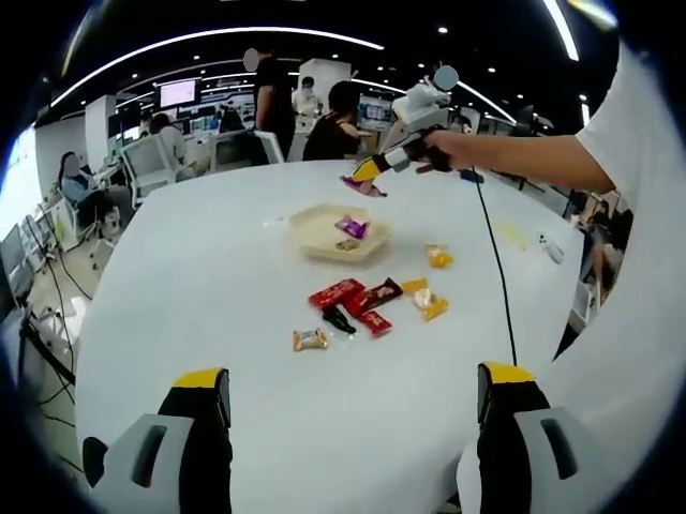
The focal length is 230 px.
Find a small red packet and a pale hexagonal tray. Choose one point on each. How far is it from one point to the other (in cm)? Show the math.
Small red packet: at (346, 288), depth ≈ 33.9 cm
Pale hexagonal tray: at (313, 225), depth ≈ 49.7 cm
Gap in the image plane ≈ 14.4 cm
Depth gap = 49.7 − 33.9 = 15.8 cm
Total distance = √(gap in the image plane² + depth gap²) = √(14.4² + 15.8²) = 21.4 cm
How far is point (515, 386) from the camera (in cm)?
6.8
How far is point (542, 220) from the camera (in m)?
0.896
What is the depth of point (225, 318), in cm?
28.2
